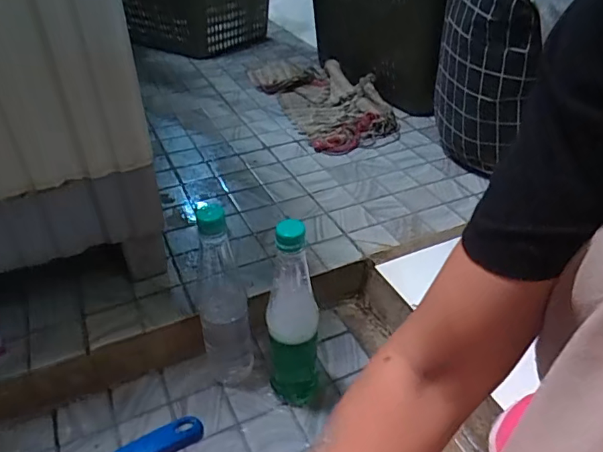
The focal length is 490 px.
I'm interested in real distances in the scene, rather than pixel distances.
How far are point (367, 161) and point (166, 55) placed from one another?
2.975 ft

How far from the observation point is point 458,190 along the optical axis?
87.9 cm

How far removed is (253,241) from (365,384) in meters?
0.478

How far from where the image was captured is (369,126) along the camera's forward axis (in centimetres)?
104.7

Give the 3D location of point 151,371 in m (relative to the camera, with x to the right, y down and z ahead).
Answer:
(-0.199, 0.193, 0.651)

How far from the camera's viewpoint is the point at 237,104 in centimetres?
122.1

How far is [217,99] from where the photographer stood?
1239 mm

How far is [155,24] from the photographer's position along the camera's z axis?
1527 mm

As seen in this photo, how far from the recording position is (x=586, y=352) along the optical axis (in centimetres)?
21.8

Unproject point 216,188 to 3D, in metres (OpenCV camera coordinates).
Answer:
(-0.158, -0.070, 0.911)

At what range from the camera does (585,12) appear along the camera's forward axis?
0.741 ft

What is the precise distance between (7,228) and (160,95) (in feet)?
2.649

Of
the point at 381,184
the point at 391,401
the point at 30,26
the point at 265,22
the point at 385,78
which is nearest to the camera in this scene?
the point at 391,401

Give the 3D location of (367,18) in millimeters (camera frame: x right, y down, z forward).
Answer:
(146, -454, 1065)

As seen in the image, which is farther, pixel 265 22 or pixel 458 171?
pixel 265 22

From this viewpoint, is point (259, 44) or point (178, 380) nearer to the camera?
point (178, 380)

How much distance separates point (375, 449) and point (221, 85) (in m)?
1.183

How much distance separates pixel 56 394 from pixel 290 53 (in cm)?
120.5

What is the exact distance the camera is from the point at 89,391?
2.077ft

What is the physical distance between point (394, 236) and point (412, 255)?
49 mm

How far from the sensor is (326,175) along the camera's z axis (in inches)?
36.65

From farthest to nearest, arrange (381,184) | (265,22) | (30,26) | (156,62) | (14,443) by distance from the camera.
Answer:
(265,22), (156,62), (381,184), (14,443), (30,26)
